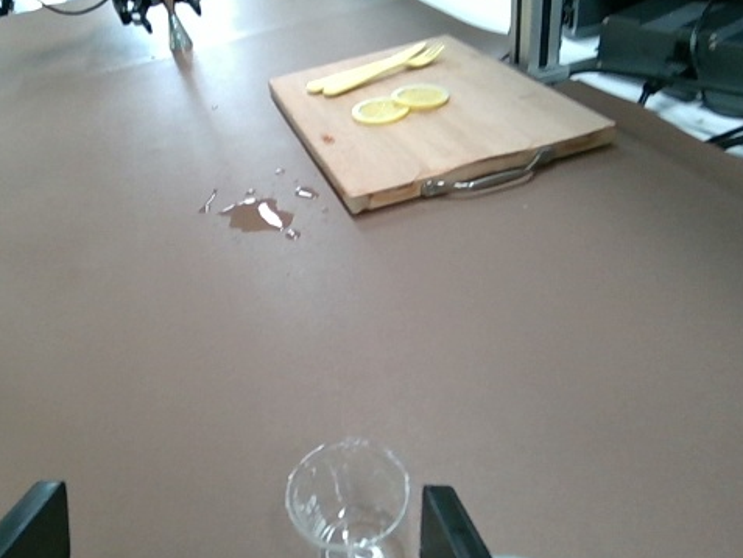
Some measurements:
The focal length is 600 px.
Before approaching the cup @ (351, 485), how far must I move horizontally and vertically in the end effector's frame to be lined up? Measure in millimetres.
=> 42 millimetres to the right, 57 millimetres down
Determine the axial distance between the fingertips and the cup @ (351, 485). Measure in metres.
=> 0.126 metres
